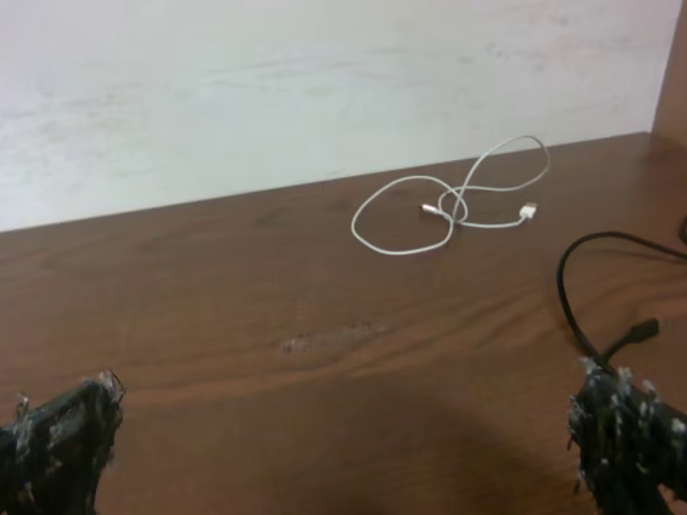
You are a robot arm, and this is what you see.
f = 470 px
The image puts the surface at (x=62, y=261) at a depth of 20 inches.
As for the surface at (x=533, y=232) and the surface at (x=272, y=100), the farther away is the surface at (x=272, y=100).
A straight line from the surface at (x=272, y=100) to the surface at (x=533, y=232) would be 13 inches long.
The camera sees the surface at (x=198, y=159) at a depth of 23 inches.
In this image, the depth of the surface at (x=474, y=326) is roughly 14 inches.
From the lens, the surface at (x=616, y=457) is about 3 inches away.
Seen from the camera, the surface at (x=315, y=268) lies at a depth of 18 inches.
